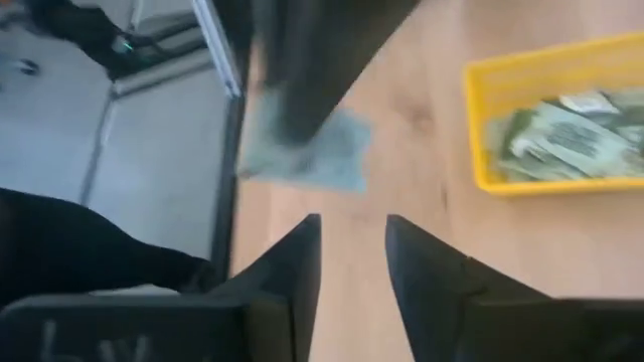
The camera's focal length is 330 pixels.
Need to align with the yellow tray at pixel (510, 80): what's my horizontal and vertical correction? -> Move 150 mm right and 38 mm up to align with the yellow tray at pixel (510, 80).
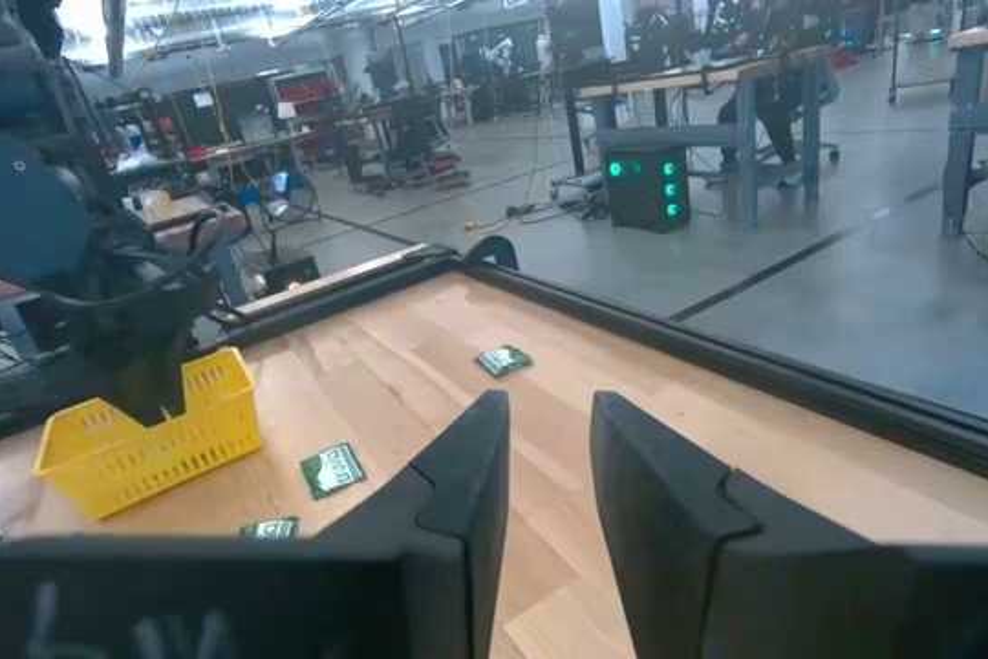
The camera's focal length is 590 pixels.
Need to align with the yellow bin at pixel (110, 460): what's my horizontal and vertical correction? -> Move 284 mm left and 180 mm down to align with the yellow bin at pixel (110, 460).
